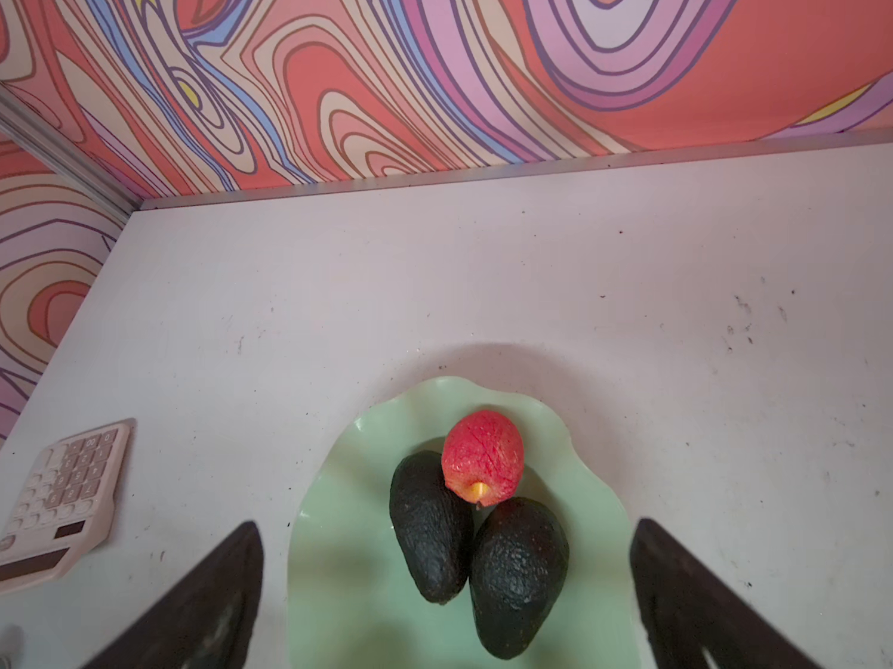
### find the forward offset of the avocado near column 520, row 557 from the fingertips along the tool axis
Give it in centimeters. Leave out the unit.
9.3

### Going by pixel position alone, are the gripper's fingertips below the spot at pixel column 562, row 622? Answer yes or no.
No.

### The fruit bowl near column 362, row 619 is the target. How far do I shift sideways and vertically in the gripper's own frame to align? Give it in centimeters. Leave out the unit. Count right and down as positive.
[-5.4, 22.7]

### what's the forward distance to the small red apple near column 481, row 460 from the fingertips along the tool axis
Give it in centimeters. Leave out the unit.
12.7

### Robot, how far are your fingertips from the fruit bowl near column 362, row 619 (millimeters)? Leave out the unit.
256

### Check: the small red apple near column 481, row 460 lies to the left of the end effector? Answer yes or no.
No.

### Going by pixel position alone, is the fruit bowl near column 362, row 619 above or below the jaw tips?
Below.

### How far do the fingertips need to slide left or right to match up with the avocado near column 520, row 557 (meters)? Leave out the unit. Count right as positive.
0.051

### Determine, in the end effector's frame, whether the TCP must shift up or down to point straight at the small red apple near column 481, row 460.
down

